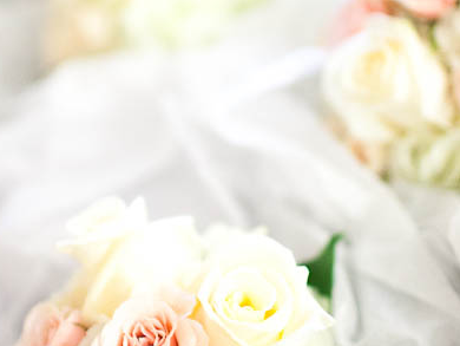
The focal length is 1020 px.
Relative to the camera, the green leaf located at x=323, y=268 sits at a depth of 594 millimeters.
Seen from the camera, the surface at x=10, y=305 lies at a depth of 687 millimeters.
Judging by eye, the surface at x=248, y=298 is 498 millimeters from the camera.
